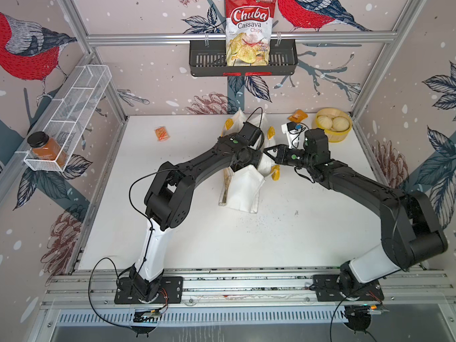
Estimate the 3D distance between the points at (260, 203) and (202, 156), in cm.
41.7
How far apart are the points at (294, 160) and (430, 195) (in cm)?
49.4
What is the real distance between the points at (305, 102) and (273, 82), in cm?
21.1
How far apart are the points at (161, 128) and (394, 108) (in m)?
1.01
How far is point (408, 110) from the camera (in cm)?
91.9
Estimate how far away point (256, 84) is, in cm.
117.0
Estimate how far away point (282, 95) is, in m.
1.22
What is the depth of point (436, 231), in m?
0.46
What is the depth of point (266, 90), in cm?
119.5
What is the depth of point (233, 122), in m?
0.92
